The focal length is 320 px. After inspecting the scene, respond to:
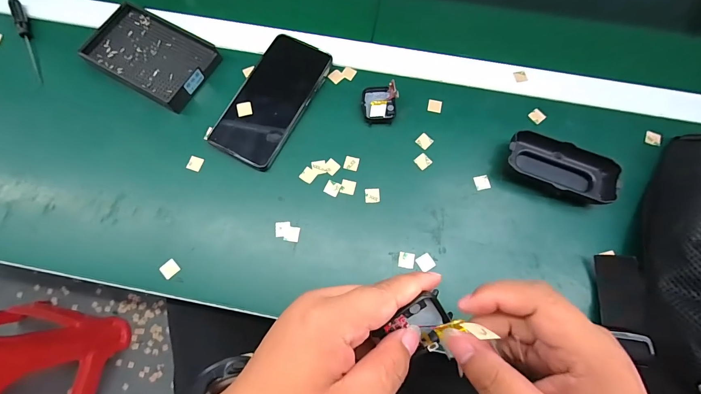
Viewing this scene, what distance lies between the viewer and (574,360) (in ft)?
0.522

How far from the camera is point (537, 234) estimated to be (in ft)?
1.151

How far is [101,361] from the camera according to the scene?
867mm

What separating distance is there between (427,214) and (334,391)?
0.221 meters

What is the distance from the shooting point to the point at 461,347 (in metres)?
0.187

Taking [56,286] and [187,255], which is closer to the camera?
[187,255]

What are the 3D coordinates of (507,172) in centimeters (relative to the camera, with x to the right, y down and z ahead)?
(17.5, -2.7, 36.0)

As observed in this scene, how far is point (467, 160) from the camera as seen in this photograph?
0.362 m

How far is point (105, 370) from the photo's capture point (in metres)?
0.917

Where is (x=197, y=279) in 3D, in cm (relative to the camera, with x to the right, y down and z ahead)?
(-15.7, 8.4, 32.7)

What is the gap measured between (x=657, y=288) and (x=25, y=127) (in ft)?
2.197

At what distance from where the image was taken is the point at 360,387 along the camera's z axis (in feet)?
0.533

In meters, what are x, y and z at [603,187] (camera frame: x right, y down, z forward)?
(0.265, -0.010, 0.341)

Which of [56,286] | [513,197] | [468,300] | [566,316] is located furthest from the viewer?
[56,286]

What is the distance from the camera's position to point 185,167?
361 mm

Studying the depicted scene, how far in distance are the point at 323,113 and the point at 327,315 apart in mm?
261

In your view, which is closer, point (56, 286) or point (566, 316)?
point (566, 316)

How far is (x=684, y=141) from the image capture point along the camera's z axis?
1.144 feet

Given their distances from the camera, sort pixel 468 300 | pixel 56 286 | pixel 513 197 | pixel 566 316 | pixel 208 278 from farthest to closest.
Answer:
pixel 56 286, pixel 513 197, pixel 208 278, pixel 468 300, pixel 566 316

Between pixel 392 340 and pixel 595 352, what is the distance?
100 millimetres

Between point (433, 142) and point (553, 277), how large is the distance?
185 millimetres

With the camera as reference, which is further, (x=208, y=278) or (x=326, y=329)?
(x=208, y=278)

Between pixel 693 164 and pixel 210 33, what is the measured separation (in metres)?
0.544
